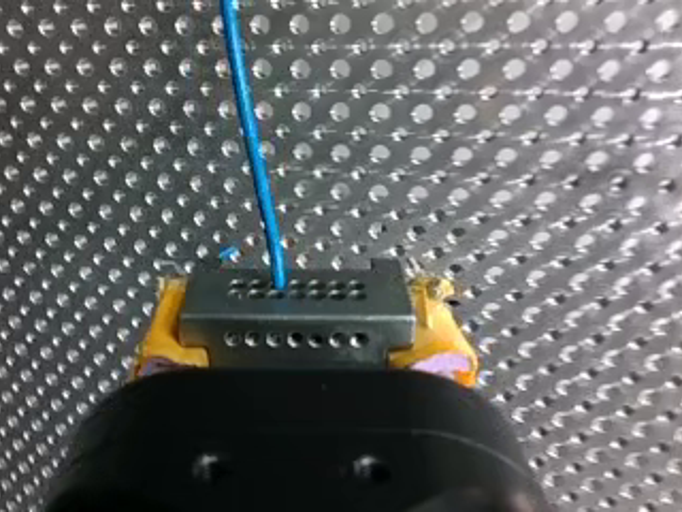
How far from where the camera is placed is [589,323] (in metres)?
0.33

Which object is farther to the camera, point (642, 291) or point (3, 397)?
point (3, 397)

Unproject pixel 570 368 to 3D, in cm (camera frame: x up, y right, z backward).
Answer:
(-5.9, 12.0, -34.5)

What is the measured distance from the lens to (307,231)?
351 mm

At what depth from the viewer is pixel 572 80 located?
29.9 cm

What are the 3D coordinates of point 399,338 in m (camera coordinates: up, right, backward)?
(-0.015, 0.011, -0.118)

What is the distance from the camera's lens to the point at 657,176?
1.004 ft

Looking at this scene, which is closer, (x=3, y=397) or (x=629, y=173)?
(x=629, y=173)

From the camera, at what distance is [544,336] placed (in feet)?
1.12

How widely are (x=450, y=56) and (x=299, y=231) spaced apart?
0.384 ft

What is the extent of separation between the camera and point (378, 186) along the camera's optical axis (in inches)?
13.13

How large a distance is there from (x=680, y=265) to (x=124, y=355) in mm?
319

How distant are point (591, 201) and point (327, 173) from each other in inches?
5.08

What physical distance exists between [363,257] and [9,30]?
231 millimetres

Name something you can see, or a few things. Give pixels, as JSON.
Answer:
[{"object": "connector", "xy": [293, 306]}]

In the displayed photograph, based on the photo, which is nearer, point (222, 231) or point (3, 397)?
point (222, 231)

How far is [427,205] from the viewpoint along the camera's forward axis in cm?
33.1

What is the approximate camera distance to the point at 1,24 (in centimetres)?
34.7
